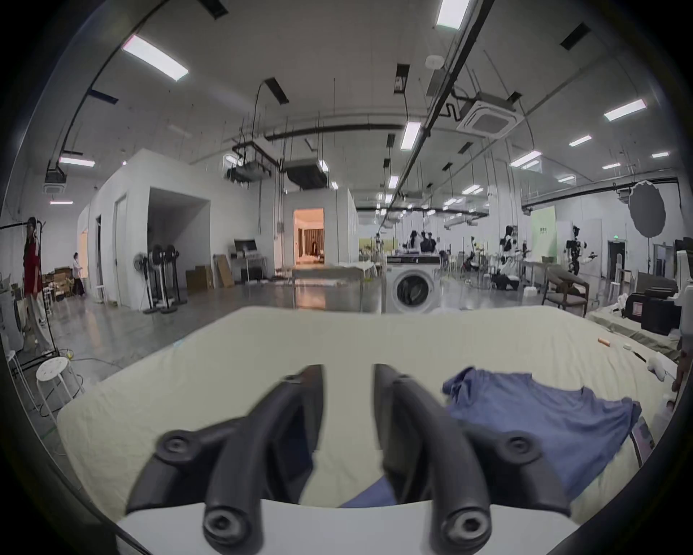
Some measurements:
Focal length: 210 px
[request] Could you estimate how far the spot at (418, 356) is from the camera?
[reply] about 0.59 m
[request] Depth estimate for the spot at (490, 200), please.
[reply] about 5.92 m
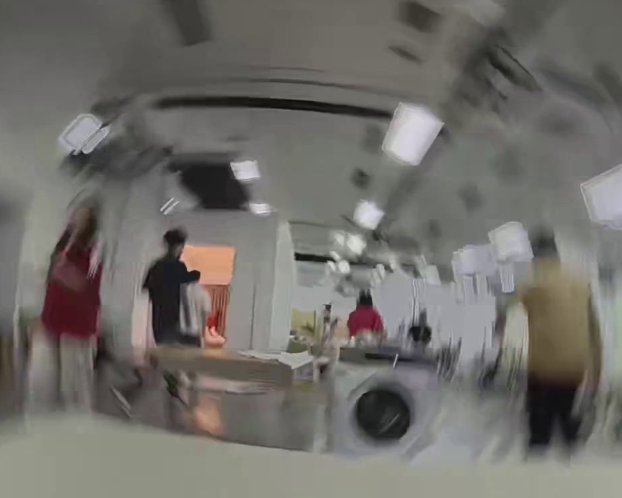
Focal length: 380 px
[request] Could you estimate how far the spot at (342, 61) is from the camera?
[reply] about 5.87 m
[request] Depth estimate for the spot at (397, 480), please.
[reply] about 0.74 m
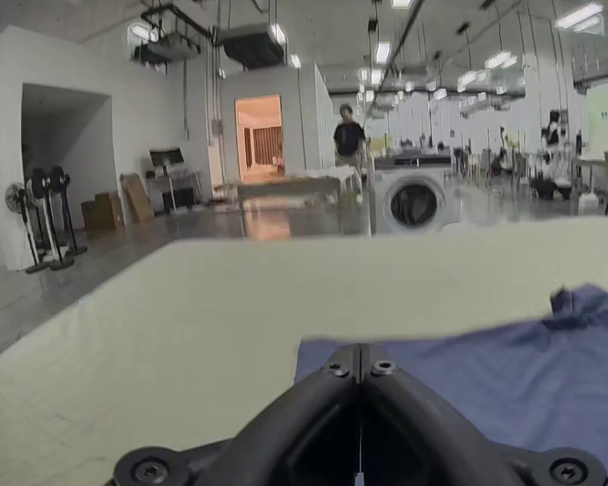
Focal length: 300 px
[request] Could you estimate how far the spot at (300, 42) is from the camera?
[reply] about 7.89 m
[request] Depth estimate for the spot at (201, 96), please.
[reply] about 6.04 m
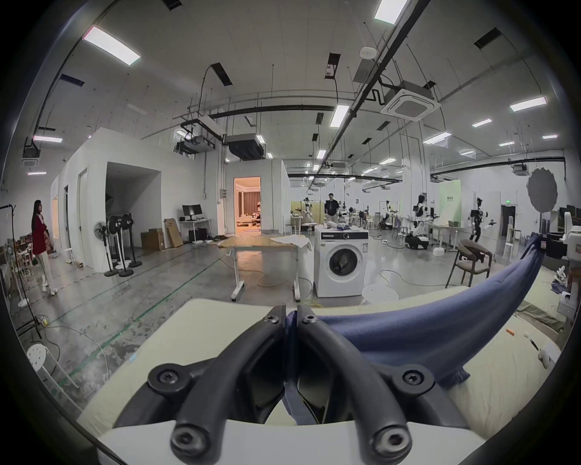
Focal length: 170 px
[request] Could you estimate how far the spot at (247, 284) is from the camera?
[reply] about 2.43 m
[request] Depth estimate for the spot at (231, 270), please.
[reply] about 2.95 m
